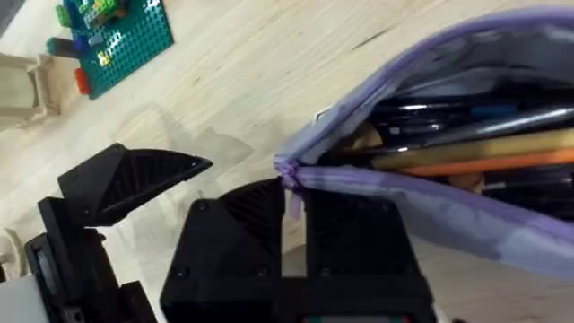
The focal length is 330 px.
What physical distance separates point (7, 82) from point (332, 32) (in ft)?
1.500

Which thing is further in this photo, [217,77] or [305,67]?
[217,77]

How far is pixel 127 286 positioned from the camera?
0.248m

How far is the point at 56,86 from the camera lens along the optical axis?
45.6 centimetres

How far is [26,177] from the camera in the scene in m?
0.522

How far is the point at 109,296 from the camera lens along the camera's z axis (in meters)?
0.229

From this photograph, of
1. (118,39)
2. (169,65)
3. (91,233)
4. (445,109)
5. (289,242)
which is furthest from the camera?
(118,39)

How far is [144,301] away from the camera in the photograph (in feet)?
0.837

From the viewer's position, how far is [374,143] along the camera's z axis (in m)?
0.219

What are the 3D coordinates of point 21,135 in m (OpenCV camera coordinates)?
(-0.426, -0.033, 0.519)

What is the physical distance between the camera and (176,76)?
340 millimetres

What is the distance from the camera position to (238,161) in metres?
0.310

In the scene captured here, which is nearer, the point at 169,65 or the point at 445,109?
the point at 445,109

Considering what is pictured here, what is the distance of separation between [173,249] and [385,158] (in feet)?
0.869

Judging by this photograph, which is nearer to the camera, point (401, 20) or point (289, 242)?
point (401, 20)

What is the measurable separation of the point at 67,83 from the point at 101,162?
0.283m

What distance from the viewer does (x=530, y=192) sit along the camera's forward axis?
0.202 m

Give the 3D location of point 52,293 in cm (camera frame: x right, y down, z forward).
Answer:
(-14.9, 8.6, 20.4)

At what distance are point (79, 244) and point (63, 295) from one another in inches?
1.33

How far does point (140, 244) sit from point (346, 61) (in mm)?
320

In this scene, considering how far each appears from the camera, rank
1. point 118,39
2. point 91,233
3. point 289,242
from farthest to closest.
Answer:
point 118,39
point 289,242
point 91,233

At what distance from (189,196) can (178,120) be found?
8.1 centimetres

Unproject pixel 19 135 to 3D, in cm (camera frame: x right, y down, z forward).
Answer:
(-43.3, -3.3, 52.3)
